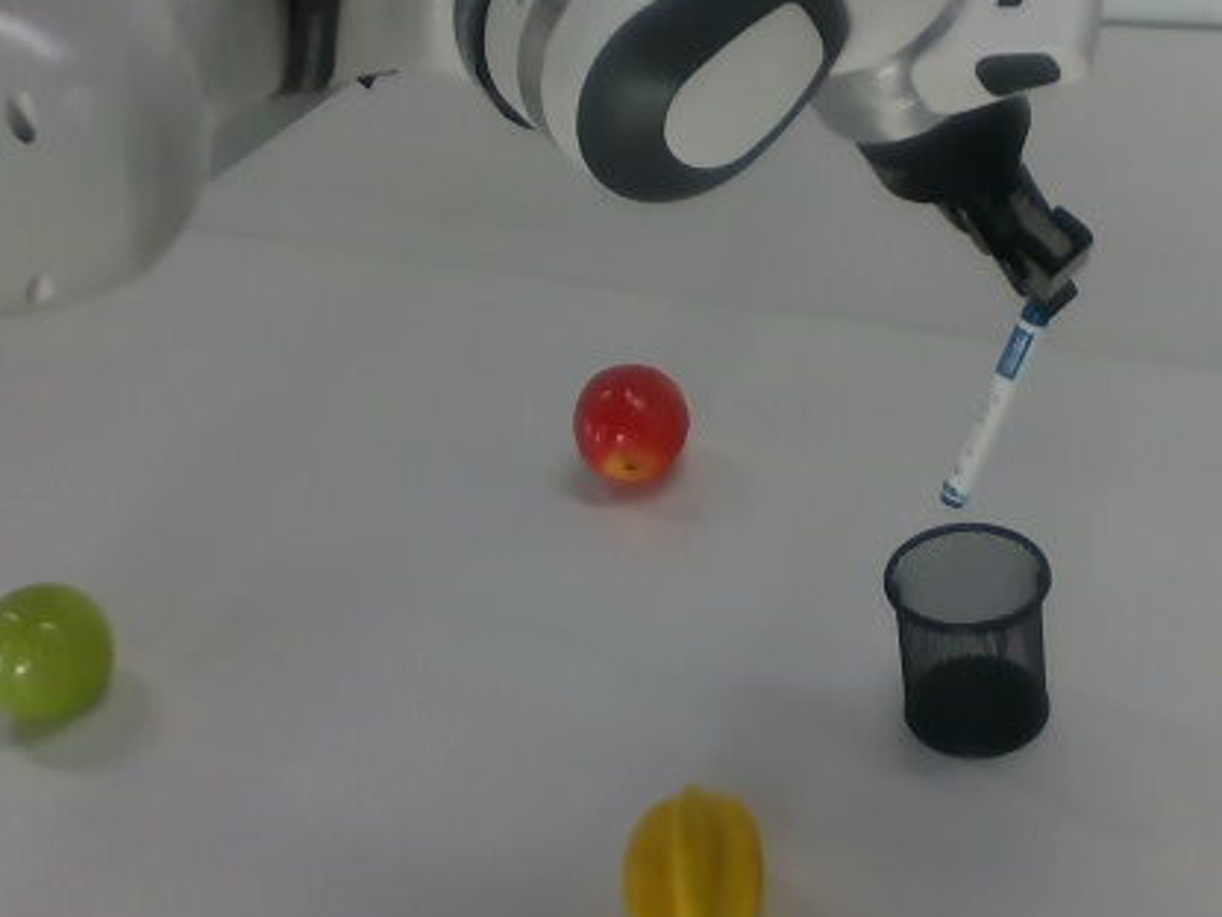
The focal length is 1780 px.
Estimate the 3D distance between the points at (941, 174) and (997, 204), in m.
0.04
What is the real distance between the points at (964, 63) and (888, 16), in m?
0.04
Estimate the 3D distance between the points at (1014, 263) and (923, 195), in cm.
8.1
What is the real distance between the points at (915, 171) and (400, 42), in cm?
22.2
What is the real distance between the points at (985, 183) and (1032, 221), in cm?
3.1
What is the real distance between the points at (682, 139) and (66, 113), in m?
0.22
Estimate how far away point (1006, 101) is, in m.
0.76
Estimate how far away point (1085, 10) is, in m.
0.69
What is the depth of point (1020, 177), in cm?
78.0
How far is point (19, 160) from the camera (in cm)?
51.0
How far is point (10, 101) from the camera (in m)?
0.51
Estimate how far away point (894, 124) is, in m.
0.73
